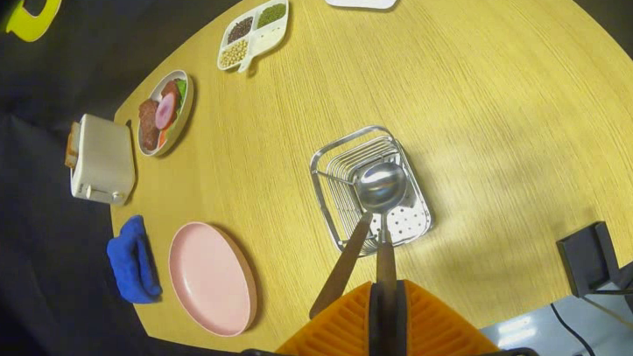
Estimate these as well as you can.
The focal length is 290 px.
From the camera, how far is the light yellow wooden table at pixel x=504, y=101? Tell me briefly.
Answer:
I'd estimate 24.5 cm.
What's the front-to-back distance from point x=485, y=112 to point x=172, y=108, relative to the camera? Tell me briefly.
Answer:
Approximately 26.9 cm.
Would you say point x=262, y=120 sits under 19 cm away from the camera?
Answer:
No
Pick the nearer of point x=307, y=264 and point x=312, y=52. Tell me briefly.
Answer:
That's point x=307, y=264.
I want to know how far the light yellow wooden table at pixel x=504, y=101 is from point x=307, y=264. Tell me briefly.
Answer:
Best guess: 30.8 cm.
